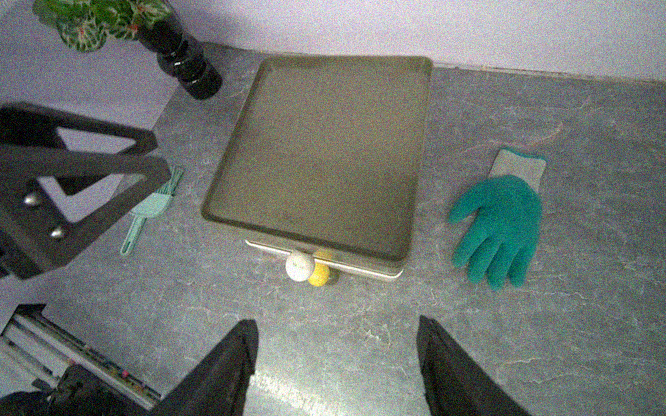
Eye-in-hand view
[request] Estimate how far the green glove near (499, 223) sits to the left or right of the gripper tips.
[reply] right by 24.5 centimetres
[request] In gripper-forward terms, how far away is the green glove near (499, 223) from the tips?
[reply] 24.0 centimetres
